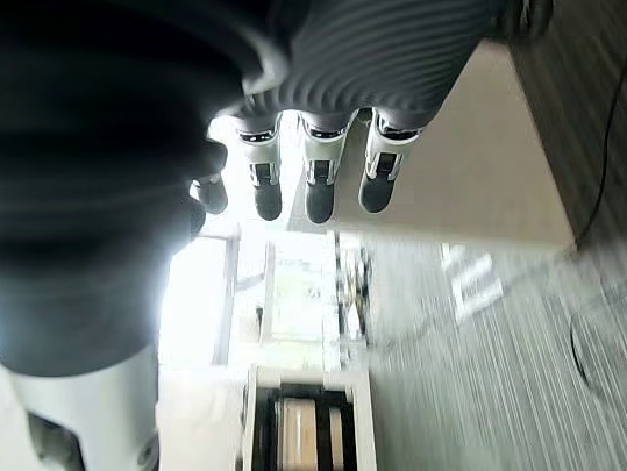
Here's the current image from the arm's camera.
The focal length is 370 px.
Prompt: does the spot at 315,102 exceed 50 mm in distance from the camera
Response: yes

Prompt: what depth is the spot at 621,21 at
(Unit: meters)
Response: The camera is 0.968 m from the spot at 621,21.

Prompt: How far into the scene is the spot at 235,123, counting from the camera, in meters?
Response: Roughly 0.116 m.

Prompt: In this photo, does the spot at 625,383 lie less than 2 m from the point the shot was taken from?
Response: yes

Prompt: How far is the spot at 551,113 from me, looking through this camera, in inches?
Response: 45.4 in or so.

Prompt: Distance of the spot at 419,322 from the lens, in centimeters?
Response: That's 174.7 cm.

